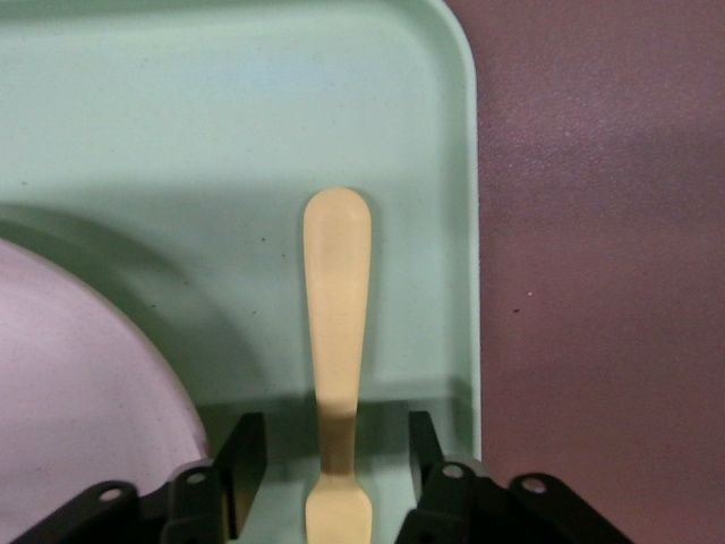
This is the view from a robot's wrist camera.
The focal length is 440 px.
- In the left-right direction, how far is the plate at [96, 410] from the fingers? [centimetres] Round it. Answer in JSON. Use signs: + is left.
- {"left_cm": 9}
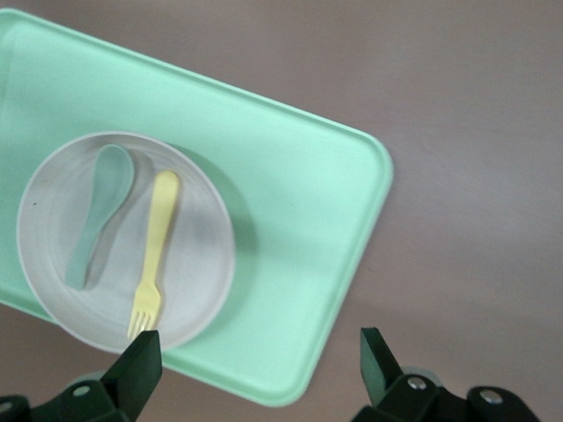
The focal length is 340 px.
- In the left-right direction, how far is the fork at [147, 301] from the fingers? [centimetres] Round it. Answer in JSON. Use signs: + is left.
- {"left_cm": 12}
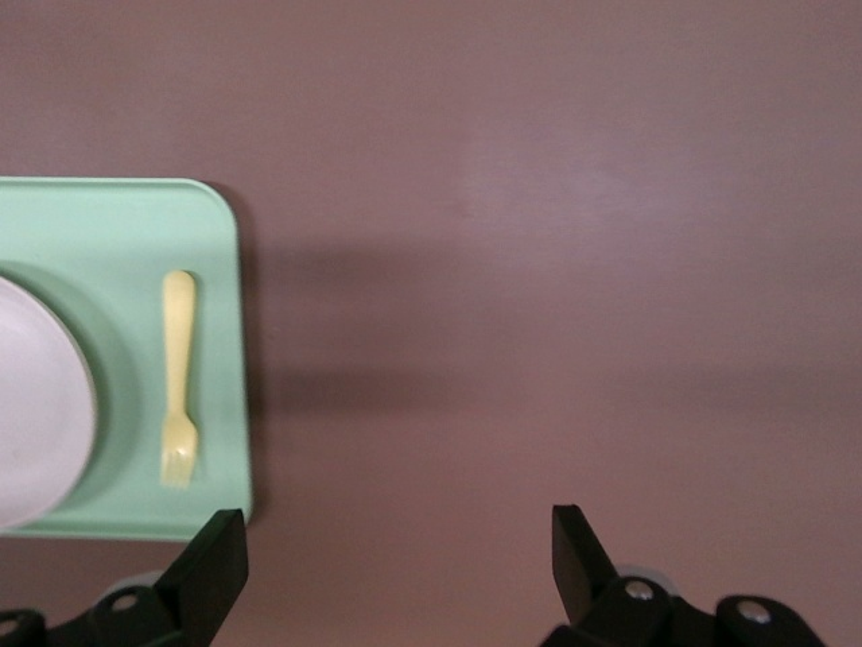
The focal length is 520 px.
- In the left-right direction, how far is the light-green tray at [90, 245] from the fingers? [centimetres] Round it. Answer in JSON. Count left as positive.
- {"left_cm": 23}
